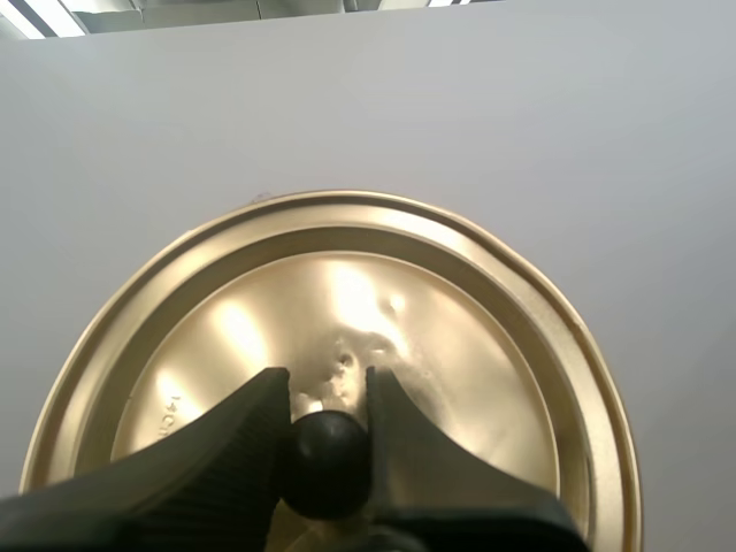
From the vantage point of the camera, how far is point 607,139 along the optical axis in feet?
1.364

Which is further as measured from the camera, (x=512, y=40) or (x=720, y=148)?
(x=720, y=148)

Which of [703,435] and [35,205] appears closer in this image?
[35,205]

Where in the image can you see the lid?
(460, 346)

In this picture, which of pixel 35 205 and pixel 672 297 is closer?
pixel 35 205

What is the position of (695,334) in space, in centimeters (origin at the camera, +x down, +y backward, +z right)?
(6.1, -45.4, 32.7)

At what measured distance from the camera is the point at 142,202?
335mm

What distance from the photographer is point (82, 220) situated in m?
0.327

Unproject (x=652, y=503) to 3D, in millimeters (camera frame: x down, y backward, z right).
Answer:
(235, -455, 284)

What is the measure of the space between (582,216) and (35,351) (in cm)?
47.1

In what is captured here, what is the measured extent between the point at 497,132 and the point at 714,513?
18.22 inches

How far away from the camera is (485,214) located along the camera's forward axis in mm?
398

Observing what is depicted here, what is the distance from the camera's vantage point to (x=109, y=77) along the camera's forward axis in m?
0.321

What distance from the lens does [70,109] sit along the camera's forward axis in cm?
31.8

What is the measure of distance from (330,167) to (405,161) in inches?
2.49

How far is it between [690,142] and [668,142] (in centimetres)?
2.6

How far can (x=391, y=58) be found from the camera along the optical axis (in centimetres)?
36.3

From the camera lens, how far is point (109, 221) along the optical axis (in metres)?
0.331
